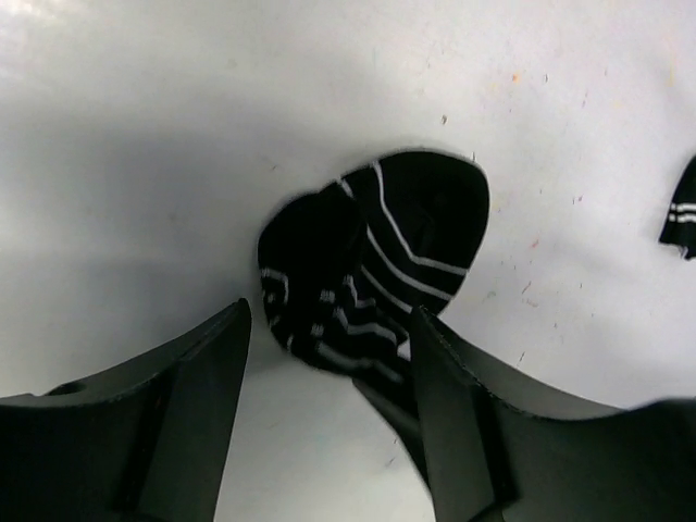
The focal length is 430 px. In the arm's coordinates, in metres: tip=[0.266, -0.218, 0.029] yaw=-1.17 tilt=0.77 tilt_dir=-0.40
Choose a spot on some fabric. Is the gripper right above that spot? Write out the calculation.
Fabric: at (377, 245)
Going straight down, the gripper lands at: (319, 306)
Offset right in the picture ≈ 0.027 m
Offset up in the picture ≈ 0.019 m
Picture right, in the arm's axes = (cos(yaw), sin(yaw)) = (cos(-1.17), sin(-1.17)) = (0.390, -0.921)
Picture up, in the arm's axes = (-sin(yaw), cos(yaw)) = (0.921, 0.390)
Move = offset right * picture right + offset up * picture up = 0.027 * (0.390, -0.921) + 0.019 * (0.921, 0.390) = (0.028, -0.017) m
Target = tip + move = (0.266, -0.218) + (0.028, -0.017) = (0.294, -0.235) m
Distance to move = sqrt(0.028^2 + (-0.017)^2) = 0.033 m
Lined up (within 0.02 m)? 0.033 >= 0.02, so no
